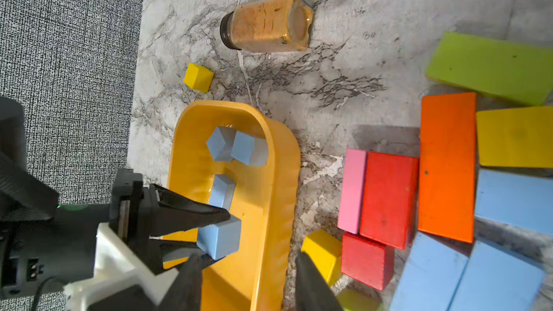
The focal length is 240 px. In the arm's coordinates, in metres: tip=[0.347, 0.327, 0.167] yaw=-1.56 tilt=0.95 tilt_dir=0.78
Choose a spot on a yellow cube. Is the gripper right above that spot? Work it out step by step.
Yellow cube: pixel (516, 133)
Spot straight below the gripper: (365, 224)
Error right in the image ≈ 0.084 m
Error up in the image ≈ 0.056 m
Image right, in the arm's axes = (cos(yaw), sin(yaw)) = (cos(-1.56), sin(-1.56)) = (0.011, -1.000)
Image up, in the arm's axes = (-sin(yaw), cos(yaw)) = (1.000, 0.011)
Move = error right × image right + error up × image up = 0.084 × (0.011, -1.000) + 0.056 × (1.000, 0.011) = (0.057, -0.083) m
Goal = tip + move = (0.347, 0.327) + (0.057, -0.083) = (0.404, 0.244) m
Length of the move = √(0.057² + (-0.083)²) = 0.101 m
Lined up (within 0.02 m)? 0.101 ≥ 0.02, so no
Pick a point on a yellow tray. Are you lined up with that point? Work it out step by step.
Yellow tray: pixel (243, 281)
Spot straight below the gripper: (365, 224)
Error right in the image ≈ -0.158 m
Error up in the image ≈ -0.087 m
Image right, in the arm's axes = (cos(yaw), sin(yaw)) = (cos(-1.56), sin(-1.56)) = (0.011, -1.000)
Image up, in the arm's axes = (-sin(yaw), cos(yaw)) = (1.000, 0.011)
Move = error right × image right + error up × image up = -0.158 × (0.011, -1.000) + (-0.087) × (1.000, 0.011) = (-0.089, 0.157) m
Goal = tip + move = (0.347, 0.327) + (-0.089, 0.157) = (0.258, 0.484) m
Length of the move = √((-0.089)² + 0.157²) = 0.180 m
Lined up (within 0.02 m)? 0.180 ≥ 0.02, so no
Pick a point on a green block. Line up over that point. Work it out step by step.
Green block: pixel (516, 72)
Spot straight below the gripper: (365, 224)
Error right in the image ≈ 0.089 m
Error up in the image ≈ 0.091 m
Image right, in the arm's axes = (cos(yaw), sin(yaw)) = (cos(-1.56), sin(-1.56)) = (0.011, -1.000)
Image up, in the arm's axes = (-sin(yaw), cos(yaw)) = (1.000, 0.011)
Move = error right × image right + error up × image up = 0.089 × (0.011, -1.000) + 0.091 × (1.000, 0.011) = (0.092, -0.088) m
Goal = tip + move = (0.347, 0.327) + (0.092, -0.088) = (0.439, 0.239) m
Length of the move = √(0.092² + (-0.088)²) = 0.127 m
Lined up already (within 0.02 m)? 0.127 ≥ 0.02, so no
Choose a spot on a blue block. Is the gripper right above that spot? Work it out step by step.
Blue block: pixel (504, 204)
Spot straight below the gripper: (365, 224)
Error right in the image ≈ 0.075 m
Error up in the image ≈ 0.019 m
Image right, in the arm's axes = (cos(yaw), sin(yaw)) = (cos(-1.56), sin(-1.56)) = (0.011, -1.000)
Image up, in the arm's axes = (-sin(yaw), cos(yaw)) = (1.000, 0.011)
Move = error right × image right + error up × image up = 0.075 × (0.011, -1.000) + 0.019 × (1.000, 0.011) = (0.020, -0.075) m
Goal = tip + move = (0.347, 0.327) + (0.020, -0.075) = (0.367, 0.252) m
Length of the move = √(0.020² + (-0.075)²) = 0.078 m
Lined up (within 0.02 m)? 0.078 ≥ 0.02, so no
